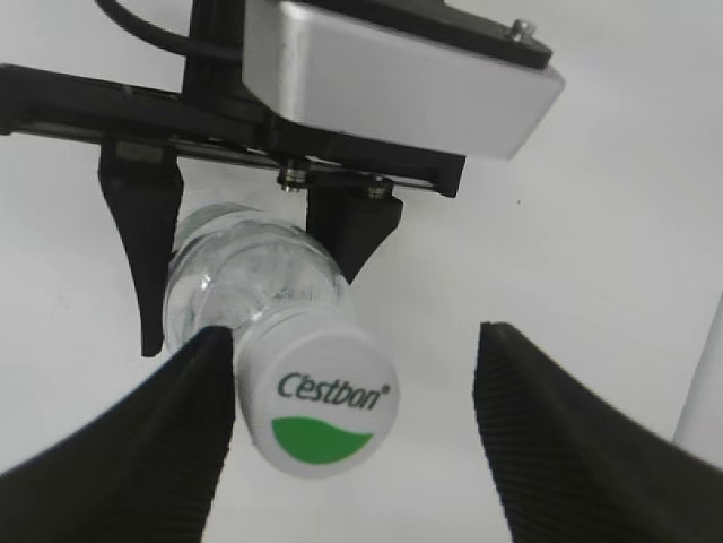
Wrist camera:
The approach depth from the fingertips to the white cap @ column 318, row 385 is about 0.9 cm.
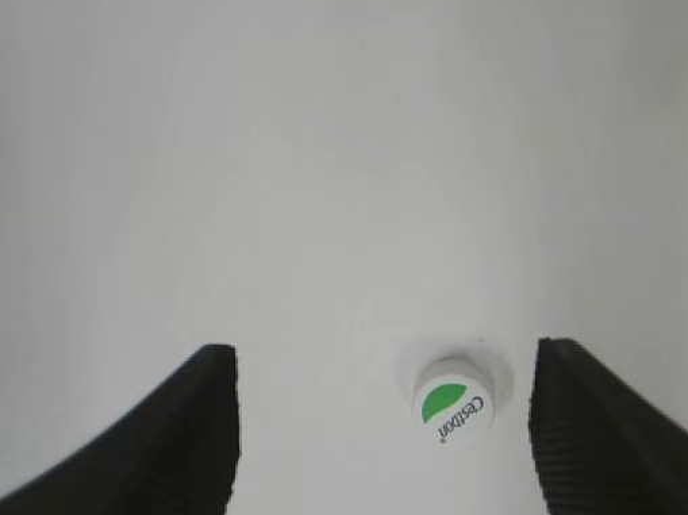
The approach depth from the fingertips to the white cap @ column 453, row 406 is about 10.8 cm.
